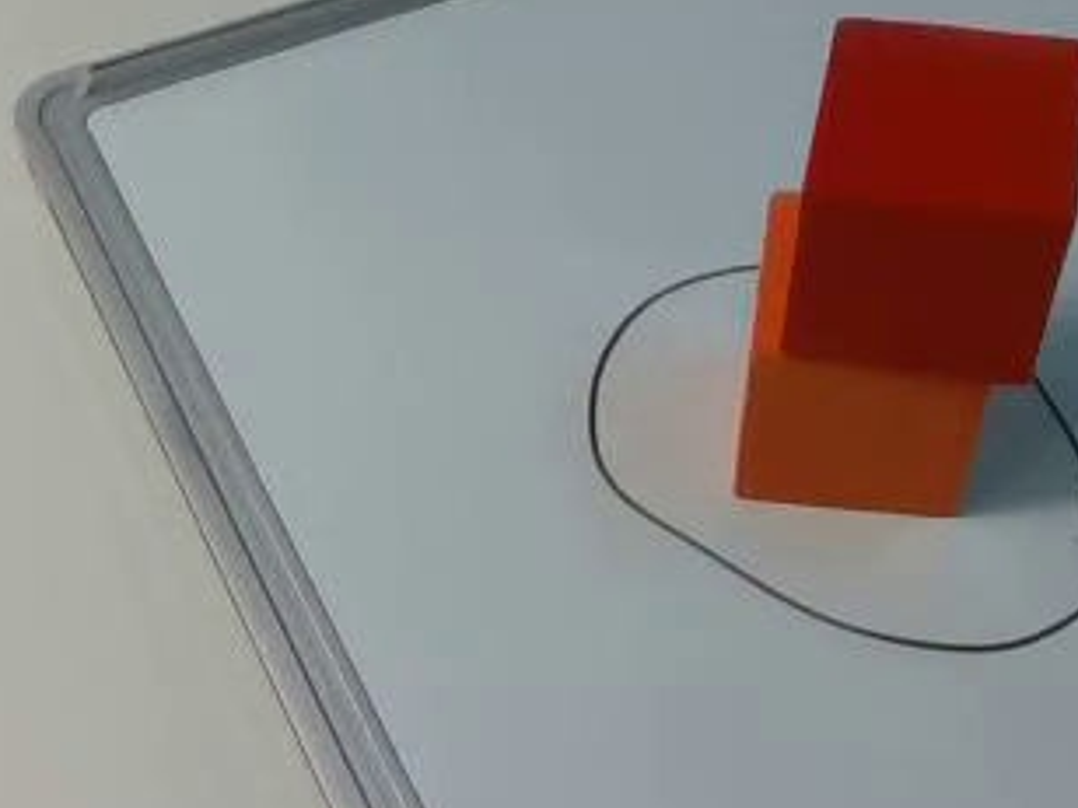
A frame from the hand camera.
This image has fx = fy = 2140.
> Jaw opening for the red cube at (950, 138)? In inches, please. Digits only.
1.9
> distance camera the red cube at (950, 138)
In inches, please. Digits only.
16.1
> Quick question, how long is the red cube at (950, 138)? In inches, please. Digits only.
2.7
